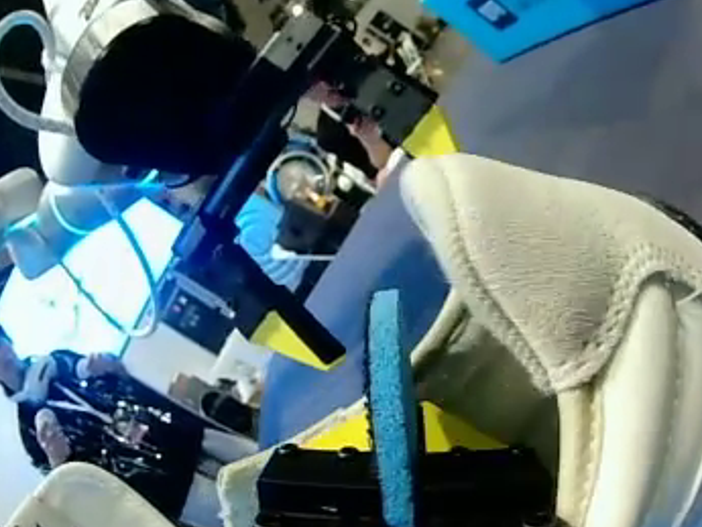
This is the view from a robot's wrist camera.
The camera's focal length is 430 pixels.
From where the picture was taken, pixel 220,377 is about 421 cm away.
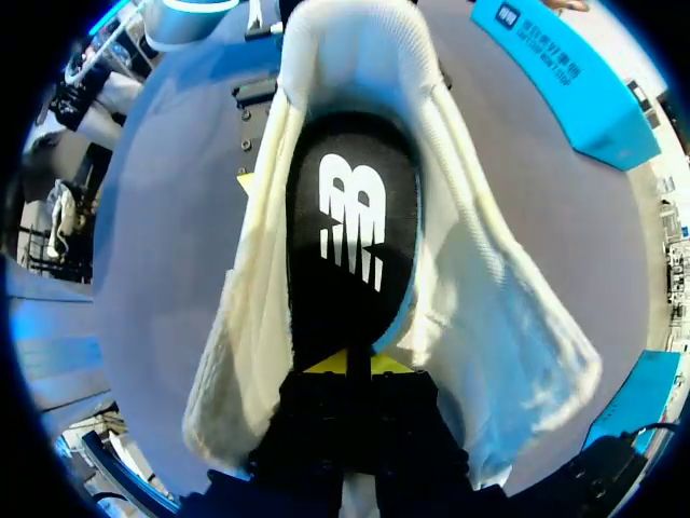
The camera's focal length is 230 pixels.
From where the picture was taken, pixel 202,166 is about 15 cm away.
